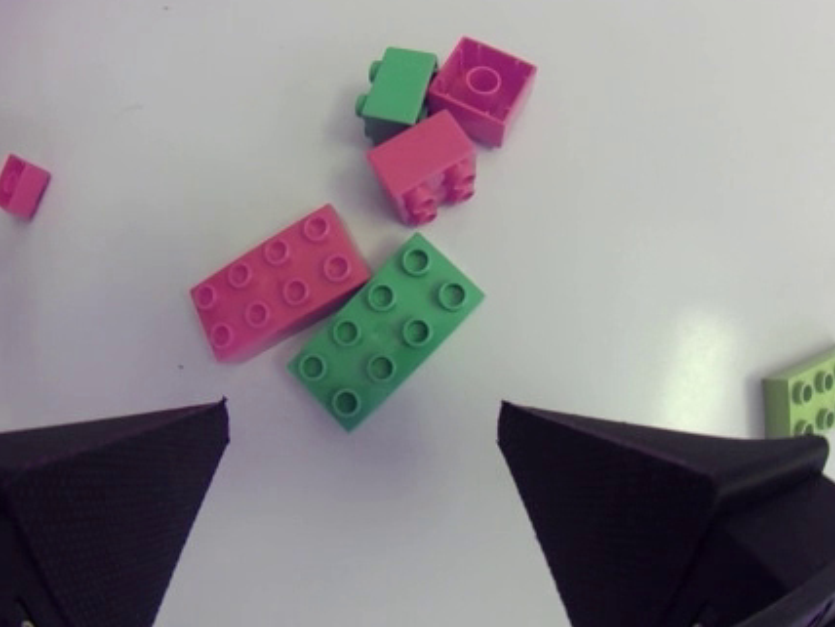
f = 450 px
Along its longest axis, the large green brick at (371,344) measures 6.2 cm.
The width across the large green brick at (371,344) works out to 3.0 cm.
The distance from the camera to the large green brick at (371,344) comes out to 14.3 cm.
